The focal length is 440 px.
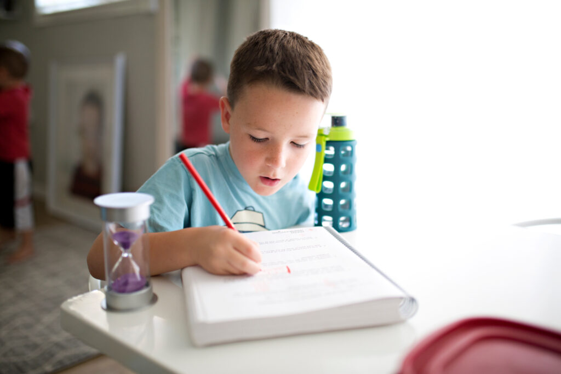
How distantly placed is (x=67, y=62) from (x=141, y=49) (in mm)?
848

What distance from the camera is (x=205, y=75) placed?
221 centimetres

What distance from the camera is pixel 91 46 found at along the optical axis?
9.78 ft

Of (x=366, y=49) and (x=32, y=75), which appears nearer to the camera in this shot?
(x=366, y=49)

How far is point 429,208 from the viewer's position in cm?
157

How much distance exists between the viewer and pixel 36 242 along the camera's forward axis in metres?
2.56

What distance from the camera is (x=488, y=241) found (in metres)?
0.84

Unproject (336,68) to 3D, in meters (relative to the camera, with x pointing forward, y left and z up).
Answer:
(1.70, -0.22, 0.46)

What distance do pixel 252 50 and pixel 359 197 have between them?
981 millimetres

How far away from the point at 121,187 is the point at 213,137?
1.02 metres

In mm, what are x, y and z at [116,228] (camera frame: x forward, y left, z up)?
(557, 207, -53)

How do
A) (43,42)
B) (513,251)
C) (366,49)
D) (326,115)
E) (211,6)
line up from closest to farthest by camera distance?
(513,251) < (326,115) < (366,49) < (211,6) < (43,42)

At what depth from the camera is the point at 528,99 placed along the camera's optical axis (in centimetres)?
131

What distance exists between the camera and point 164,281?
2.07 ft

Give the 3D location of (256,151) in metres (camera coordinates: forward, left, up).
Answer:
(0.82, 0.04, 0.07)

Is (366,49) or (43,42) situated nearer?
(366,49)

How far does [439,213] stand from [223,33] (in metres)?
1.29

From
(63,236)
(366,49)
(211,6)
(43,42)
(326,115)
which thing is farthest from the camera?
(43,42)

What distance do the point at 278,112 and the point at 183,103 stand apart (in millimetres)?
1666

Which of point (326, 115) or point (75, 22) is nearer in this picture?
point (326, 115)

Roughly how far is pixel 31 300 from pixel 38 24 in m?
2.50

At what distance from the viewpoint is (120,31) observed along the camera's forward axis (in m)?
2.73

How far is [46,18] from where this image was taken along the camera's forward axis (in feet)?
10.9
